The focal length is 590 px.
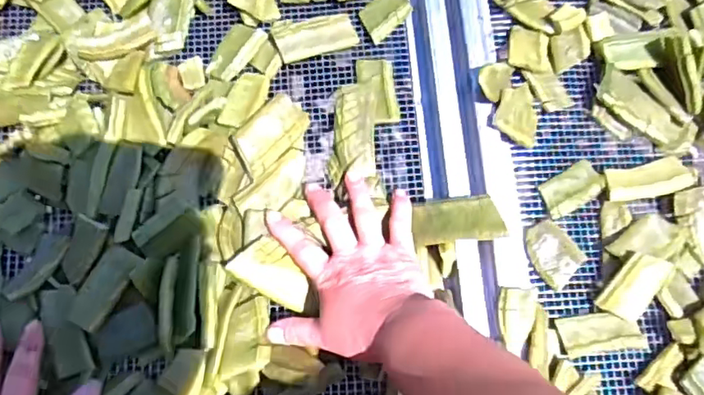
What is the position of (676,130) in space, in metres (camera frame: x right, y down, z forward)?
(0.265, -0.055, 0.480)

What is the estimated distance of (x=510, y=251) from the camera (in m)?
0.458

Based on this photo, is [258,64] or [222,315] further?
[258,64]

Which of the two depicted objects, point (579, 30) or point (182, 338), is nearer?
point (182, 338)

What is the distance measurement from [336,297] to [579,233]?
205 millimetres

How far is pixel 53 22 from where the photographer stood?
477mm

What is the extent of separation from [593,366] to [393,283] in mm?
170

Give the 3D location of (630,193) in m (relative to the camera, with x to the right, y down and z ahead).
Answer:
(0.221, -0.003, 0.467)

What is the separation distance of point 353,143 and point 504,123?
0.388 feet

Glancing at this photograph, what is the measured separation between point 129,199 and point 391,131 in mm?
210

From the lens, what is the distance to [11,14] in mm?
485

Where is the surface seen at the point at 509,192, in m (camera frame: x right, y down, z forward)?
(0.126, -0.004, 0.470)

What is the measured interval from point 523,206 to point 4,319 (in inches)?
15.93

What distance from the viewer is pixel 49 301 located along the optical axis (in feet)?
1.453

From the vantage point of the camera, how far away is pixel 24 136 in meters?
0.445

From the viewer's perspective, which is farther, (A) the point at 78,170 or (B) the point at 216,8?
(B) the point at 216,8

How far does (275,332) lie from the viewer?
44.0cm

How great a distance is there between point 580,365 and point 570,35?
0.871 feet

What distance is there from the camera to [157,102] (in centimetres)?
46.4

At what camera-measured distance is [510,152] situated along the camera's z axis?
47.9 centimetres

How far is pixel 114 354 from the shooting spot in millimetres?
444
